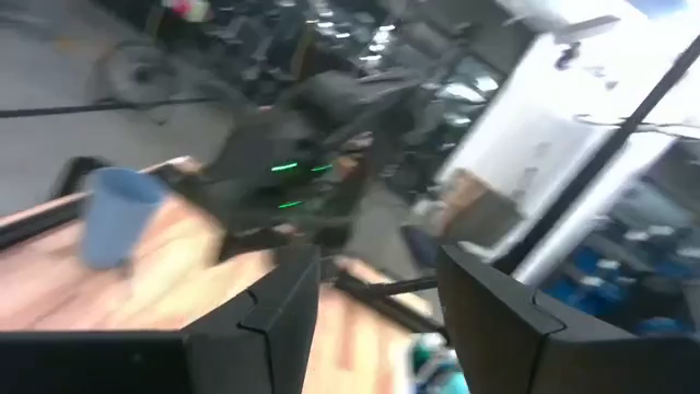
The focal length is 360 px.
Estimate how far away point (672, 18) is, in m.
2.35
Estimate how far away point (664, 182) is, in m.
3.95
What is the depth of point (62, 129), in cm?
217.3
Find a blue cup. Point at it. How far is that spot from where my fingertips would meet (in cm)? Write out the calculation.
Where the fingertips would meet: pixel (385, 262), depth: about 11.0 cm
Blue cup: pixel (115, 220), depth: about 43.9 cm
Forward = object depth - fingertip depth = 43.9 - 11.0 = 32.9 cm
Right of the fingertips: about -30.6 cm
Down from the fingertips: about 0.6 cm
Distance = sqrt(forward^2 + right^2 + down^2) = sqrt(32.9^2 + (-30.6)^2 + 0.6^2) = 44.9 cm
